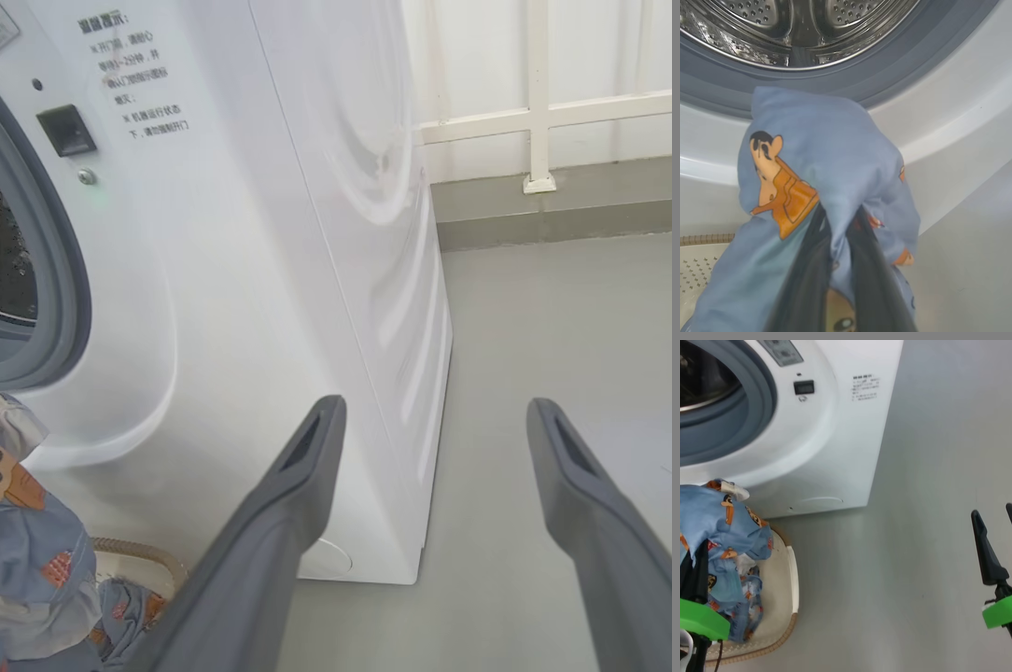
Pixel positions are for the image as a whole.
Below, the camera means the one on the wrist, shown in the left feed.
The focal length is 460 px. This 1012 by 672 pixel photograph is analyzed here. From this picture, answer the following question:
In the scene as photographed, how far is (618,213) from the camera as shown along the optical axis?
32.10 inches

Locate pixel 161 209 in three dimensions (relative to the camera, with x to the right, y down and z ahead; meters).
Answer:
(-0.081, -0.060, 0.234)

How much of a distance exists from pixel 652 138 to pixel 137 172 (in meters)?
1.072

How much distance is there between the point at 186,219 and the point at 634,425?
0.544 meters

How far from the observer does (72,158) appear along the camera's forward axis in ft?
0.829

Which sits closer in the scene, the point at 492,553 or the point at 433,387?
the point at 492,553

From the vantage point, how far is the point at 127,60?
19.3 cm

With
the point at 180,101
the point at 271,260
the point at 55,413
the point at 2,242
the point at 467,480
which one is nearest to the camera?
the point at 180,101

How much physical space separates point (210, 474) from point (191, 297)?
0.570ft

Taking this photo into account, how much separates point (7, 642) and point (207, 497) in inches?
5.83

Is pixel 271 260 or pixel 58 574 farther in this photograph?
pixel 58 574

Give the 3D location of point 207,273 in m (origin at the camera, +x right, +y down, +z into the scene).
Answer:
(-0.064, -0.032, 0.252)

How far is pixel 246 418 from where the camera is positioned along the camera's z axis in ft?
1.058

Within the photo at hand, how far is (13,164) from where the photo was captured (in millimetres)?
262

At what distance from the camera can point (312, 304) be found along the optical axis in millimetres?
259

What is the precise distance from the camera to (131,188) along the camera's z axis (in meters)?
0.235

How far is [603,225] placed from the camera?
32.94 inches
